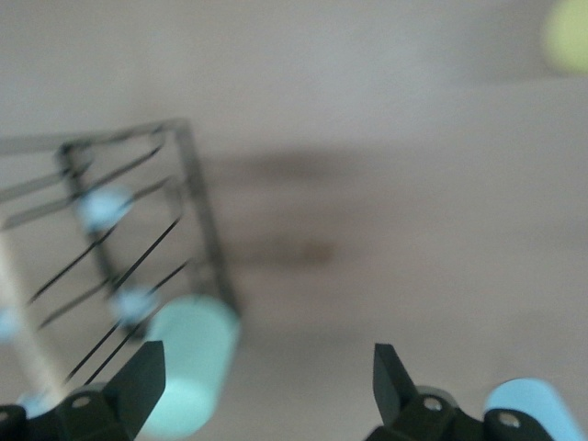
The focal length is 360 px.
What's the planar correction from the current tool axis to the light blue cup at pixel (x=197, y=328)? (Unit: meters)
The alignment correction needed for the light blue cup at pixel (x=197, y=328) in the tool frame is 0.068 m to the left and 0.039 m down.

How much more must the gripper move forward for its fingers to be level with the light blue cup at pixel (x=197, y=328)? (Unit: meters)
0.117 m from the fingertips.

